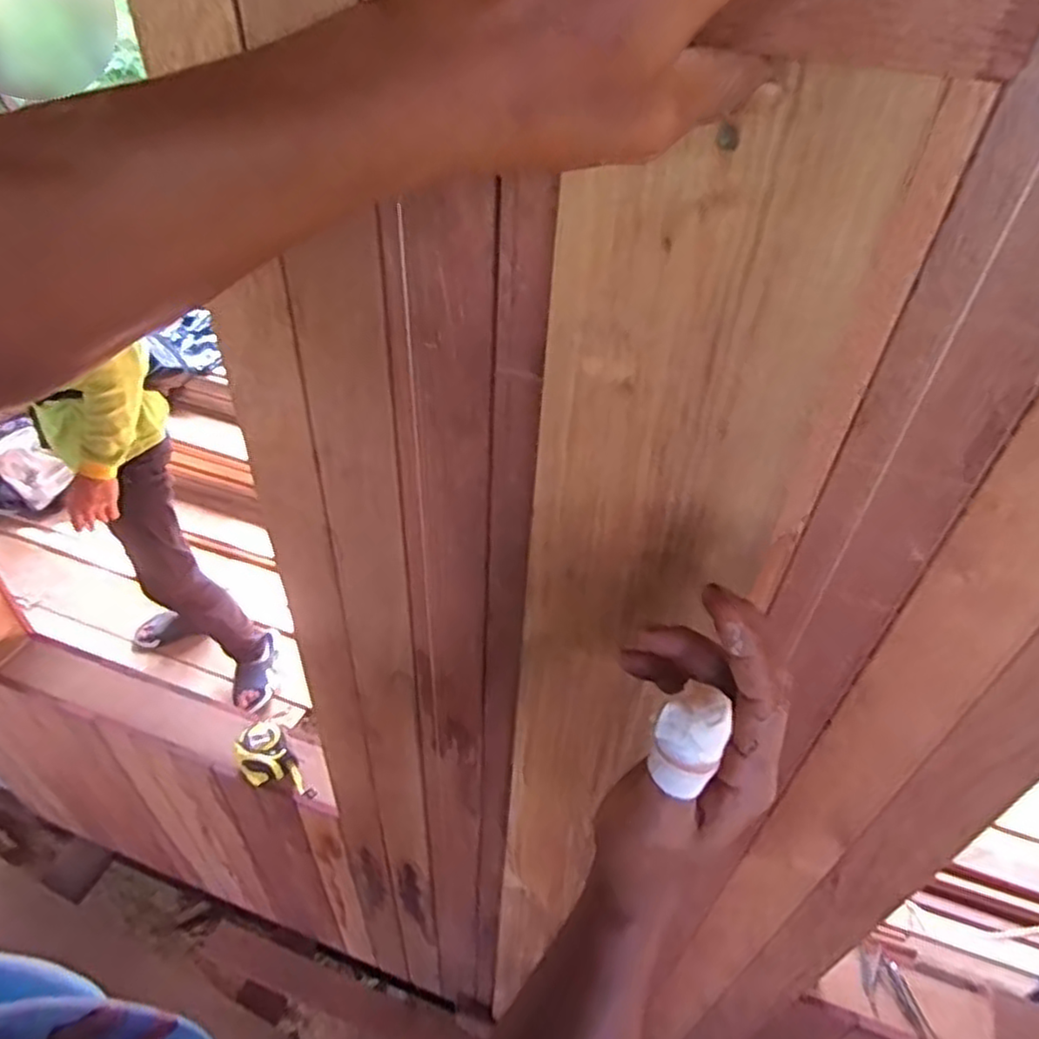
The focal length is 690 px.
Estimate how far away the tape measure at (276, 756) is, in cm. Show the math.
Edge pixels: (268, 720), (310, 799)
Actual span ≈ 12.0 cm
Apparent span = √((310 − 268)² + (799 − 720)²) = 89 px
Distance from the camera = focal length × actual span ÷ apparent span = 690 × 12.0 ÷ 89 = 93.0 cm
